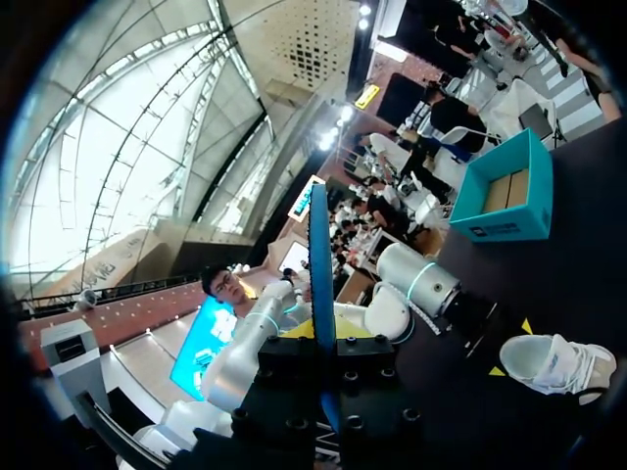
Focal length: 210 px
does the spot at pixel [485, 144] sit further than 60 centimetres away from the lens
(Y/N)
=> Y.
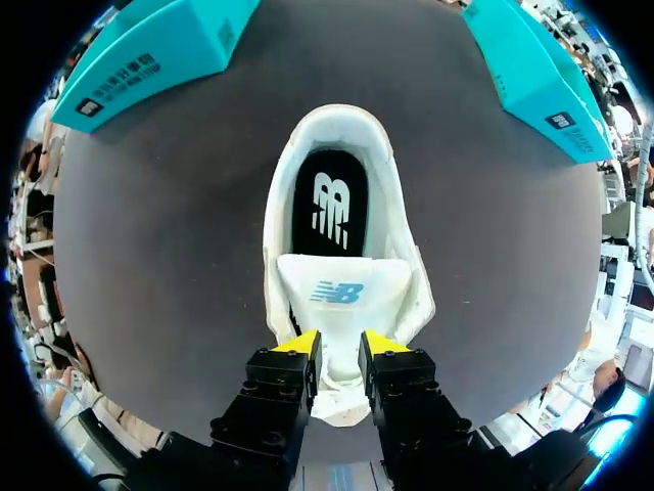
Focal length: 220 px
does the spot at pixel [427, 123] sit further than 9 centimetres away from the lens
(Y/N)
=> Y.
